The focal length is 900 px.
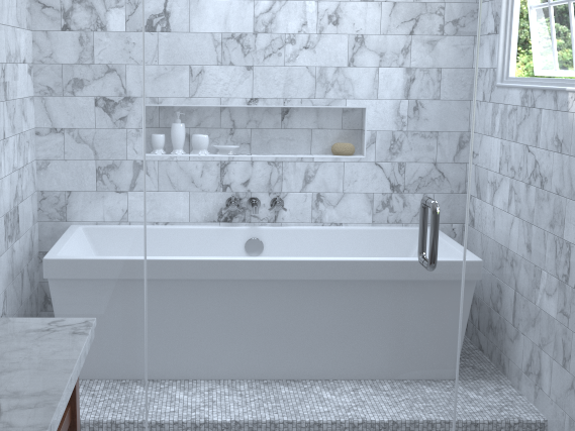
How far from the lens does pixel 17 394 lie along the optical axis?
1.66 metres

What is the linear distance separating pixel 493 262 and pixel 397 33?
187 centimetres

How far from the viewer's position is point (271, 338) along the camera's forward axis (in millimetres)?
5308

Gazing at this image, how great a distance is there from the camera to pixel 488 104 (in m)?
6.45

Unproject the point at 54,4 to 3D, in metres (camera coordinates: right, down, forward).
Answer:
(-1.75, -1.59, 6.68)

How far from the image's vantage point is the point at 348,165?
6355 mm

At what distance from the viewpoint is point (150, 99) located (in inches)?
253

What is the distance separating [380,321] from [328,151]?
1.53 metres

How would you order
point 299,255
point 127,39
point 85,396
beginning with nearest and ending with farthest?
point 85,396, point 299,255, point 127,39

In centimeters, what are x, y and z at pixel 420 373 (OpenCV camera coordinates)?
(80, 96, 546)

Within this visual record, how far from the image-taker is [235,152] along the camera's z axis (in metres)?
6.41

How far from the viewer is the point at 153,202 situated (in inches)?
245

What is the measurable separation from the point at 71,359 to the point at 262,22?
5052 mm

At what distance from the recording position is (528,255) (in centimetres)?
567

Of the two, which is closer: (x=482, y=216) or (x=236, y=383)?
(x=236, y=383)

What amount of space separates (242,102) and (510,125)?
1853mm

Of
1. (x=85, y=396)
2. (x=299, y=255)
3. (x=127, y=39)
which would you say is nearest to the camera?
(x=85, y=396)

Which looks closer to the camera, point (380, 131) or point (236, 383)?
point (236, 383)

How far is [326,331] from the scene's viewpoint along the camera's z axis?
211 inches

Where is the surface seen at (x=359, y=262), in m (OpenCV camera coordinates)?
(0.43, 0.29, 5.44)

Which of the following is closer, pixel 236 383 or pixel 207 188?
pixel 236 383

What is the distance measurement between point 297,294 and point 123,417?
1.25 metres

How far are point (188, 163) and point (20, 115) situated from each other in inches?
48.0
